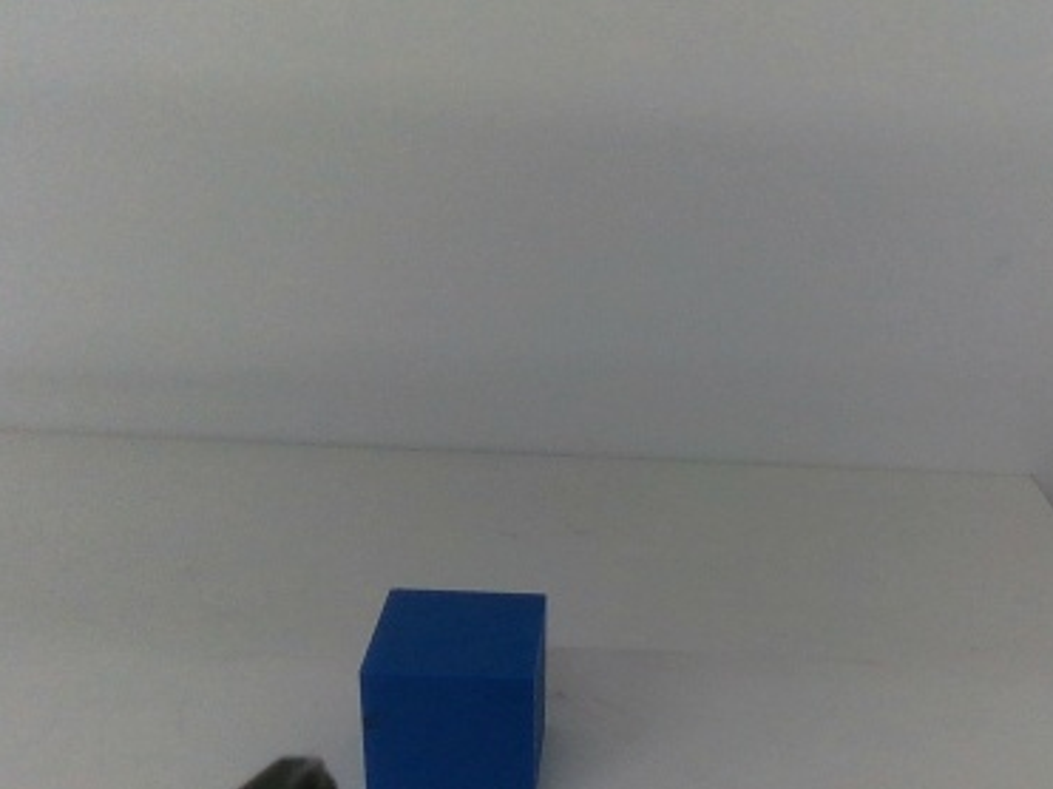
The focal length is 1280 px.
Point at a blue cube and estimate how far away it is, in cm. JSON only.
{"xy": [455, 705], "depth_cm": 37.4}
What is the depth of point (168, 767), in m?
0.406
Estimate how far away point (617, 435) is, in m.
0.661
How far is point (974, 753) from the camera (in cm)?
43.6
